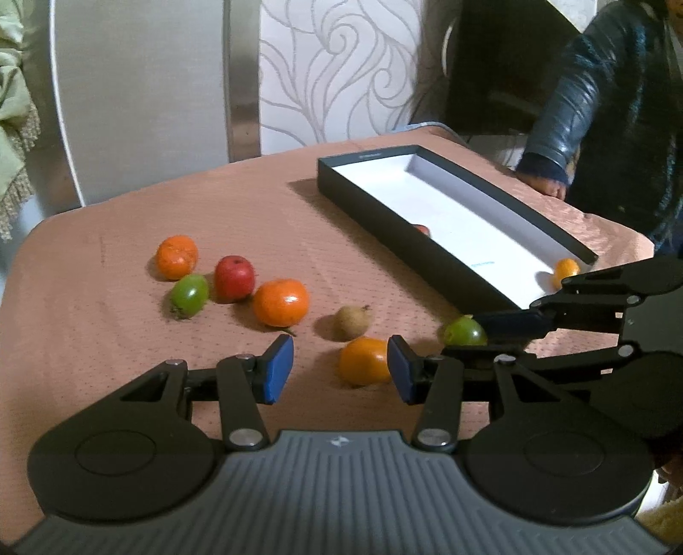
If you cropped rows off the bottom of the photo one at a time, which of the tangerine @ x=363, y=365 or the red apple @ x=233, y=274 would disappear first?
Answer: The tangerine
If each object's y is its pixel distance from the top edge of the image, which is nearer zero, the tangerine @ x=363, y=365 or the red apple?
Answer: The red apple
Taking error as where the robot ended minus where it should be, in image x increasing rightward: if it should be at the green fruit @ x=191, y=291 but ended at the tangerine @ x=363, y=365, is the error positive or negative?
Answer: Positive
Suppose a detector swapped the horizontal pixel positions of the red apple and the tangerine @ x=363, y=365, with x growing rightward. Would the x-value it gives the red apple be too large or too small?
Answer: Too large
